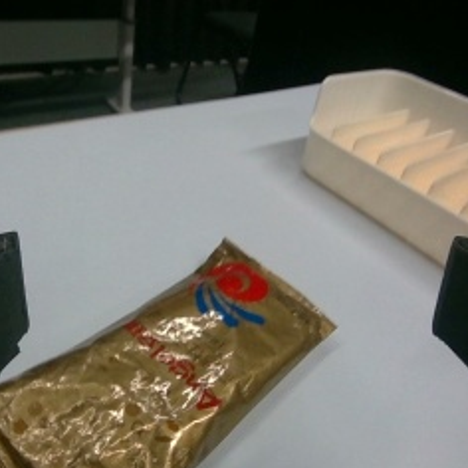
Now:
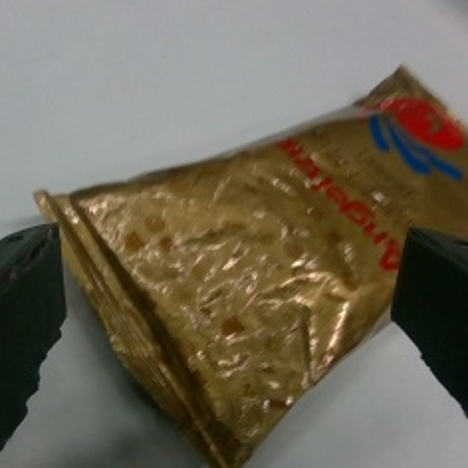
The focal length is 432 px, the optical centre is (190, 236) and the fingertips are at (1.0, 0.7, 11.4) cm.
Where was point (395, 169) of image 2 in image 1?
[212, 327]
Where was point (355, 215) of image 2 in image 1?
[180, 371]
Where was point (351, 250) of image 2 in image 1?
[175, 400]
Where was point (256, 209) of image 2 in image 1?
[107, 382]
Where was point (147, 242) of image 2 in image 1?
[30, 424]
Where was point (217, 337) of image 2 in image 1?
out of view
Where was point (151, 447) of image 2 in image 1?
out of view
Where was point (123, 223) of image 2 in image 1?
[12, 413]
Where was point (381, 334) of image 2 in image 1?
[207, 459]
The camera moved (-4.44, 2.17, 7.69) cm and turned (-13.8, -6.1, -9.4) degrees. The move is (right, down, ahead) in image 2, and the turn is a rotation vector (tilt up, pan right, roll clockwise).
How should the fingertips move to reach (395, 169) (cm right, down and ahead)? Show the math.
In image 1: (212, 327)
Lens distortion: small
Corrected for the turn = (212, 327) rotated by (13.8, 6.1, 9.4) degrees = (251, 228)
Parallax in x = 251 − 395 = -144 px
Pixels from centre = 251 − 190 = 61 px
Depth = (focal length × move right − pixels from centre × move ahead) / parallax = (432 × (-4.44) − 61 × 7.69) / (-144) = (-1918.08 − 469.09) / (-144) = -2387.17 / (-144) = 16.6 cm
Right of the camera = (x − centre x) × depth / focal length = (395 − 190) × 16.6 / 432 = 7.9 cm
Down from the camera = (y − centre y) × depth / focal length = (169 − 236) × 16.6 / 432 = -2.6 cm
From the fingertips = (right, down, depth) − fingertips = (7.9, -2.6, 16.6) − (1.0, 0.7, 11.4) = (6.9, -3.3, 5.2) cm
Is that point where the fingertips would close? no
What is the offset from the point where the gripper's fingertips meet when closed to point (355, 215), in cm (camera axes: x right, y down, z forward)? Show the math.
In image 1: (180, 371)
Lens distortion: small
Corrected for the turn = (180, 371) rotated by (13.8, 6.1, 9.4) degrees = (213, 264)
Parallax in x = 213 − 355 = -142 px
Pixels from centre = 213 − 190 = 23 px
Depth = (focal length × move right − pixels from centre × move ahead) / parallax = (432 × (-4.44) − 23 × 7.69) / (-142) = (-1918.08 − 176.87) / (-142) = -2094.95 / (-142) = 14.8 cm
Right of the camera = (x − centre x) × depth / focal length = (355 − 190) × 14.8 / 432 = 5.7 cm
Down from the camera = (y − centre y) × depth / focal length = (215 − 236) × 14.8 / 432 = -0.7 cm
From the fingertips = (right, down, depth) − fingertips = (5.7, -0.7, 14.8) − (1.0, 0.7, 11.4) = (4.7, -1.4, 3.4) cm
Is that point where the fingertips would close? no
